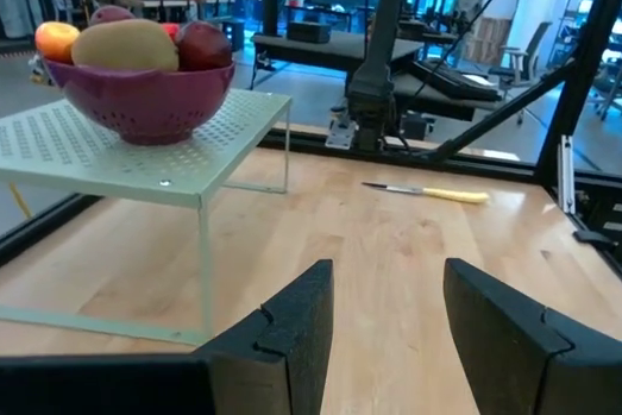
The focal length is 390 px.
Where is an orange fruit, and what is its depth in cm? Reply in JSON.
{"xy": [56, 35], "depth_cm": 27.9}
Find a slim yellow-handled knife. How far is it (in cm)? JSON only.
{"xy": [465, 196], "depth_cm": 66.3}
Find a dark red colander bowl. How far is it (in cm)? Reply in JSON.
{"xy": [151, 105], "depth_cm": 29.3}
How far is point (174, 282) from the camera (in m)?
0.413
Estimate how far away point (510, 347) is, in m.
0.069
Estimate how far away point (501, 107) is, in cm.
73.4
